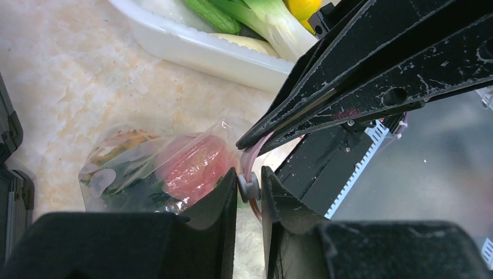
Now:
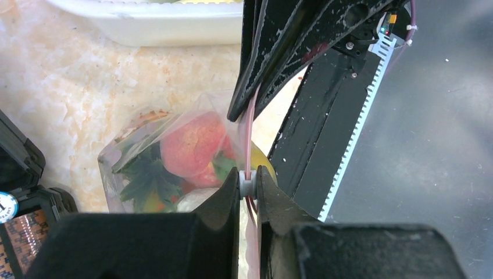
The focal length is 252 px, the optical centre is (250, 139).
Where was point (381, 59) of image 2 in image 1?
[373, 143]
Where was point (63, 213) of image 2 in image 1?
[18, 202]
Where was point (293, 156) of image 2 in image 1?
hidden
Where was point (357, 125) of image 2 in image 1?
[339, 196]
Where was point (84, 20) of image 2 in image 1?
[117, 16]
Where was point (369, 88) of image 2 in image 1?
[357, 165]
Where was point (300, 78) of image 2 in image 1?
[301, 137]
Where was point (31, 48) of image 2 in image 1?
[54, 23]
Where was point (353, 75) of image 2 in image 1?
[347, 150]
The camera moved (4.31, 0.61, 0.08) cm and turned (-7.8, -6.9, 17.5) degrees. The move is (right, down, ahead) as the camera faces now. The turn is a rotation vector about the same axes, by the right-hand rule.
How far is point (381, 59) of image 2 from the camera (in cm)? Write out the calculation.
In image 1: (373, 143)
Lens distortion: small
Without the rotation = (373, 143) rotated by (7.8, 6.9, -17.5) degrees = (405, 63)
Parallax in x = 405 - 381 = 24 px
Pixels from centre = 405 - 250 = 155 px
Depth = (focal length · move right - pixels from centre · move ahead) / parallax = (252 · 4.31 - 155 · 0.08) / 24 = (1086.12 - 12.4) / 24 = 1073.72 / 24 = 44.7 cm
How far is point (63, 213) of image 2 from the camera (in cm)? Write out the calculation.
In image 1: (18, 202)
Lens distortion: small
Without the rotation = (18, 202) rotated by (7.8, 6.9, -17.5) degrees = (96, 217)
Parallax in x = 96 - 63 = 33 px
Pixels from centre = 96 - 250 = -154 px
Depth = (focal length · move right - pixels from centre · move ahead) / parallax = (252 · 4.31 - (-154) · 0.08) / 33 = (1086.12 - (-12.32)) / 33 = 1098.44 / 33 = 33.3 cm
